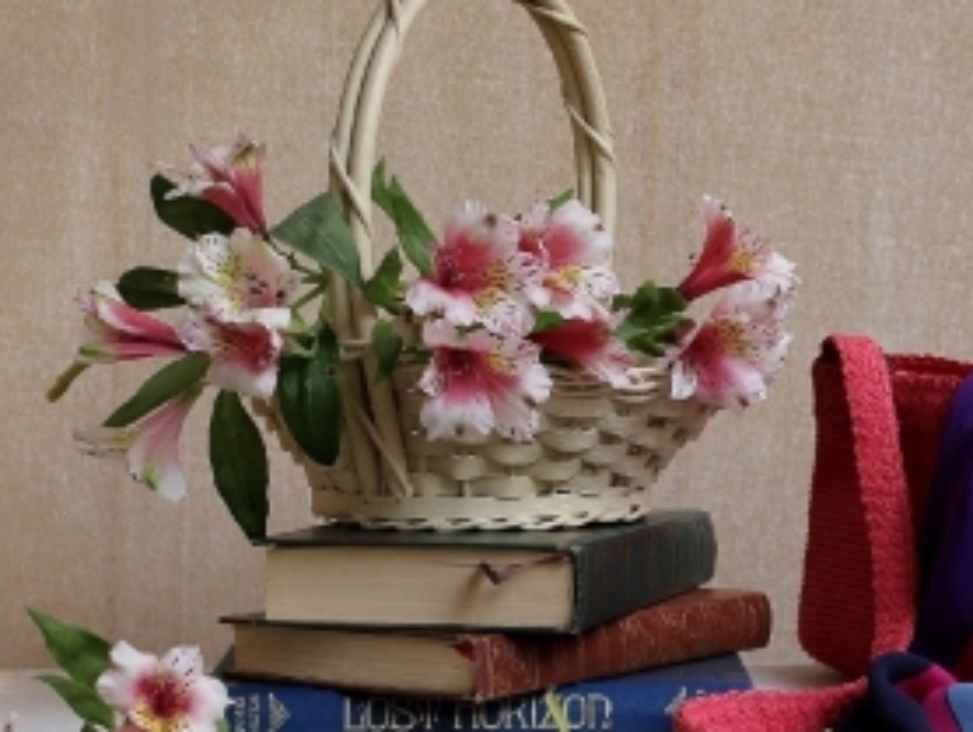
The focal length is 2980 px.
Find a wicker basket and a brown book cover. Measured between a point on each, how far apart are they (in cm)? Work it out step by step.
Wicker basket: pixel (575, 418), depth ≈ 120.0 cm
Brown book cover: pixel (498, 649), depth ≈ 114.3 cm
Offset in the image plane ≈ 9.3 cm
Depth offset = 120.0 - 114.3 = 5.7 cm
Distance = √(offset in the image plane² + depth offset²) = √(9.3² + 5.7²) = 10.9 cm
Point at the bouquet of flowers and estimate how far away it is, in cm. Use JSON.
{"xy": [414, 306], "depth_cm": 110.8}
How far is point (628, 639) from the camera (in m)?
1.208
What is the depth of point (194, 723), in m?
1.057
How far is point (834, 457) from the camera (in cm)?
129.2
